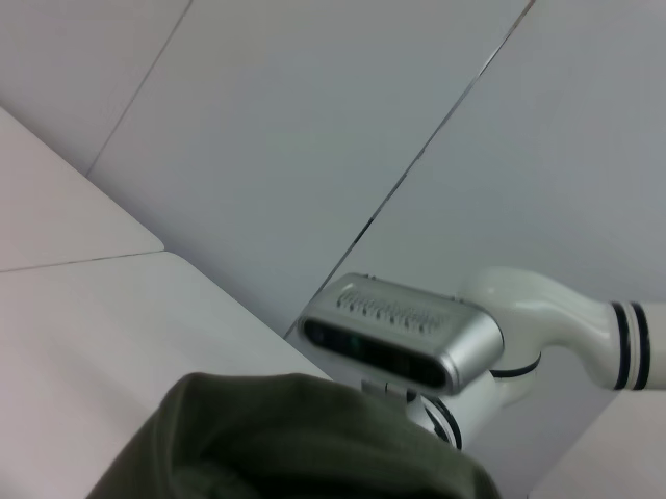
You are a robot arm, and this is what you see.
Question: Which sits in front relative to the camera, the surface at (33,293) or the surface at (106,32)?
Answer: surface at (33,293)

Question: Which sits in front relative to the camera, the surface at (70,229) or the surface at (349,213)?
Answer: surface at (70,229)

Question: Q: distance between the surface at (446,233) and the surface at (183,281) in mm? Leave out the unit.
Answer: 361

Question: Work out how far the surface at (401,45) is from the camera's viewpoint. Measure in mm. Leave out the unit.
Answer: 853

